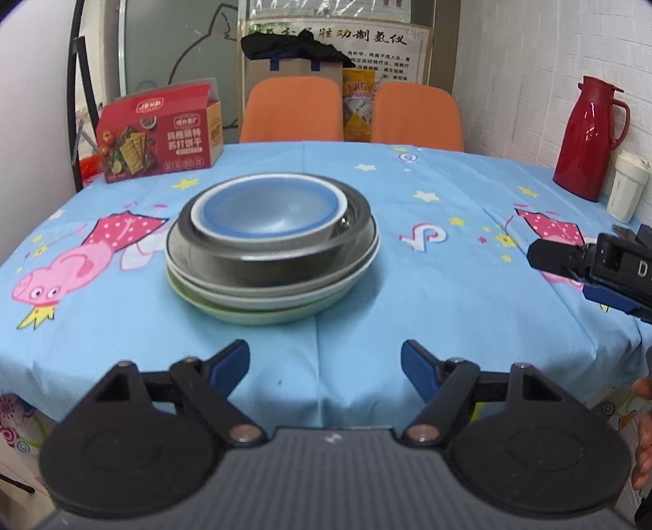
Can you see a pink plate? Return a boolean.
False
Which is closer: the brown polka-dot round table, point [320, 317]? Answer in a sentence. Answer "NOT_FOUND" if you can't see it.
NOT_FOUND
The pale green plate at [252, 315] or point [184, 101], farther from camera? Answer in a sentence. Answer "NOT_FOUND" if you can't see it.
The more distant is point [184, 101].
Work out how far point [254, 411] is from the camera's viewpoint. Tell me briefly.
5.9 inches.
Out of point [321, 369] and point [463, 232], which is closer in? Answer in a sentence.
Point [321, 369] is closer.
